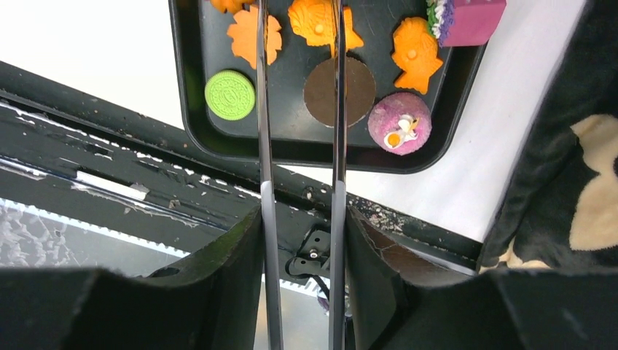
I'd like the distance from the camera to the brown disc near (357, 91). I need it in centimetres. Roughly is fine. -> 25 centimetres.
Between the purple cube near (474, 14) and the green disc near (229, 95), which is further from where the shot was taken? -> The green disc.
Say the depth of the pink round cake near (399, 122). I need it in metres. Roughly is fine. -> 0.26 metres.
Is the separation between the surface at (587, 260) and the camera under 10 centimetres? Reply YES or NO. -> NO.
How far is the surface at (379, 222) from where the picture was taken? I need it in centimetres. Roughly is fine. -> 39 centimetres.
